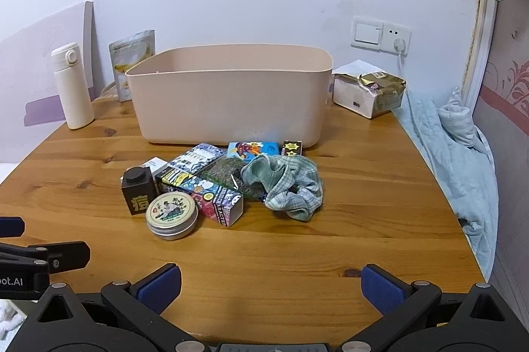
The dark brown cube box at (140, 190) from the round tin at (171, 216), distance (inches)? About 2.0 inches
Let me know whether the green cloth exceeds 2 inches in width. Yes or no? Yes
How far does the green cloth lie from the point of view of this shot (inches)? About 11.0 inches
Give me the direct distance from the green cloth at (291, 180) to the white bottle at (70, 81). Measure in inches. About 19.1 inches
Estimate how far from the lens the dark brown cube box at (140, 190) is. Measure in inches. About 10.9 inches
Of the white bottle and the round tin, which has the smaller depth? The round tin
